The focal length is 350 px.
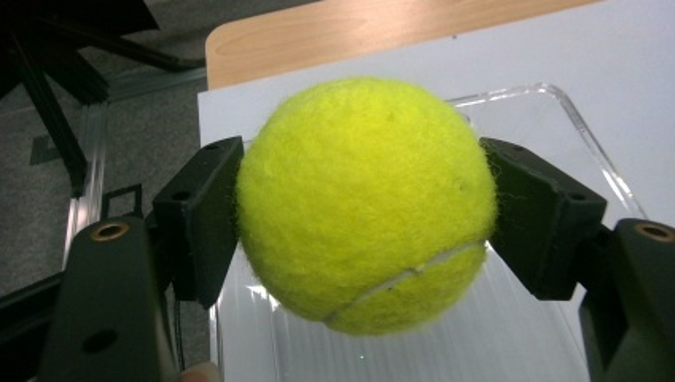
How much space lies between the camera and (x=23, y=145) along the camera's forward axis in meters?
1.14

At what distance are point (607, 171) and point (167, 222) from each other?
15.9cm

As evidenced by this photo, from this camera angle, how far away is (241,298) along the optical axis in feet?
0.63

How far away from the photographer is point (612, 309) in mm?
69

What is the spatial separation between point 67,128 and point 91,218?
0.28m

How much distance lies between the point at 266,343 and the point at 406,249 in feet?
0.45

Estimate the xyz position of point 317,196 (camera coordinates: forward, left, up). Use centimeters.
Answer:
(7.8, 0.4, -0.1)

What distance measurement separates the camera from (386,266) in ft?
0.25

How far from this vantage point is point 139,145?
109.8cm

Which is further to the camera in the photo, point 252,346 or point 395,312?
point 252,346

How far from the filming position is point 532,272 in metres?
0.09

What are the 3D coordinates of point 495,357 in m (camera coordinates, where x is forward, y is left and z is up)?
(0.174, -0.080, -0.084)

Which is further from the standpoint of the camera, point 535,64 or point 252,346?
point 535,64

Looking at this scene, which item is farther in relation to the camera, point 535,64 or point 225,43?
point 225,43

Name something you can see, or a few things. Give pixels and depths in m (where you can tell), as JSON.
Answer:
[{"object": "clear plastic tray", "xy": [557, 109]}, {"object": "yellow tennis ball", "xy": [362, 204], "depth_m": 0.076}]

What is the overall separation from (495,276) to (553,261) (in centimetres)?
12.0

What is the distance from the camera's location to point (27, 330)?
64 millimetres

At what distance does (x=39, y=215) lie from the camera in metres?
1.02
